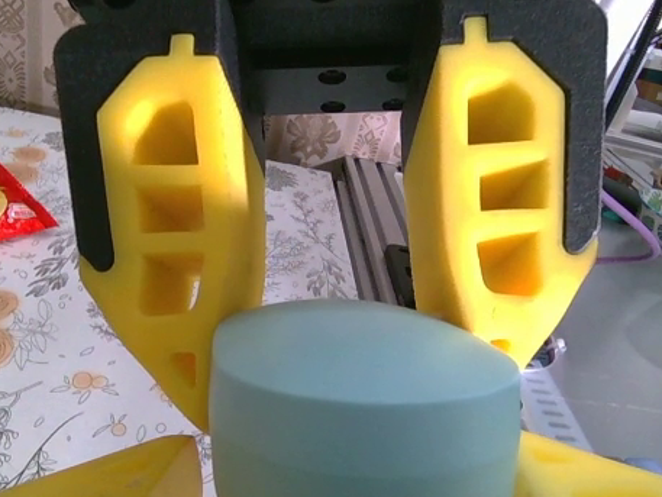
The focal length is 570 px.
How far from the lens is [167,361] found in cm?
9.2

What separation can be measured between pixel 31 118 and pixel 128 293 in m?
0.590

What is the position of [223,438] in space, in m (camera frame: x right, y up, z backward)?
(-0.012, -0.022, -0.065)

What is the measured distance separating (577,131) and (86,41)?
7.7cm

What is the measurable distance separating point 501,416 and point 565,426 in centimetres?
39.8

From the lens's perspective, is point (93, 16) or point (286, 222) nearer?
point (93, 16)

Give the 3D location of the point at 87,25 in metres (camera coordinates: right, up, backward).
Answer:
(-0.037, 0.034, -0.086)

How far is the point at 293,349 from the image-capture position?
0.069 metres

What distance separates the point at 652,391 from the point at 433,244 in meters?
0.476

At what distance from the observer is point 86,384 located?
0.332 meters

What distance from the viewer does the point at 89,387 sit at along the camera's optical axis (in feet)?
1.086

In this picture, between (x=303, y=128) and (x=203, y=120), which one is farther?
(x=303, y=128)

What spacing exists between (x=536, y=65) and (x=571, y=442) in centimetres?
38.2

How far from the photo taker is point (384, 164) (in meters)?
0.733

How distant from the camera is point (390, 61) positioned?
116 mm

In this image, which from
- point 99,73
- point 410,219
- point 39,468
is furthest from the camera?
point 39,468

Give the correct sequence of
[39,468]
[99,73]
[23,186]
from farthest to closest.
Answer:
[23,186] → [39,468] → [99,73]

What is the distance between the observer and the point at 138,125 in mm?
88

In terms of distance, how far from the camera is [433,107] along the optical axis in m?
0.090

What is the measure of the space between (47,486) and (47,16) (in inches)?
25.82

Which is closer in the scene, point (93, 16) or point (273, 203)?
point (93, 16)

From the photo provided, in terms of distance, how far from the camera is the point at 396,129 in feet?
2.344

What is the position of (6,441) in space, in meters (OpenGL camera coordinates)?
(-0.169, -0.100, -0.289)
